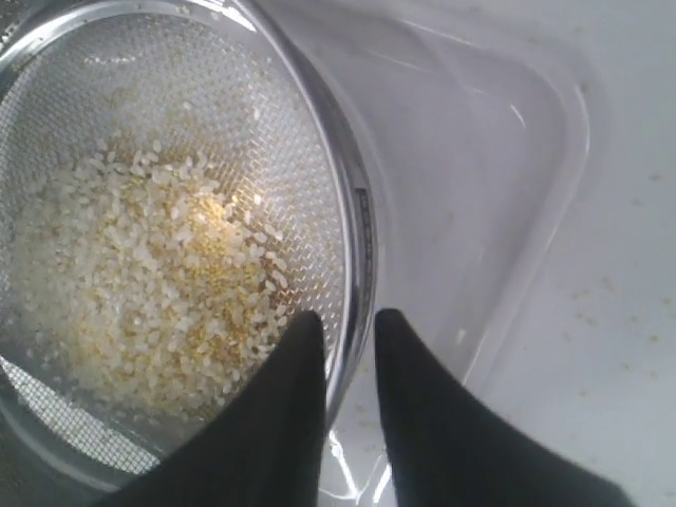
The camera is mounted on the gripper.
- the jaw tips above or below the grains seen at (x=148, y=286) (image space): below
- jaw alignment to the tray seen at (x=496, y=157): right 5.1 cm, up 3.6 cm
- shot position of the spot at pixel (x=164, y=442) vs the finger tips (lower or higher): lower
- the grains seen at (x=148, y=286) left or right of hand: left
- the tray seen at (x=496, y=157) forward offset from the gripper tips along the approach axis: 5.7 cm
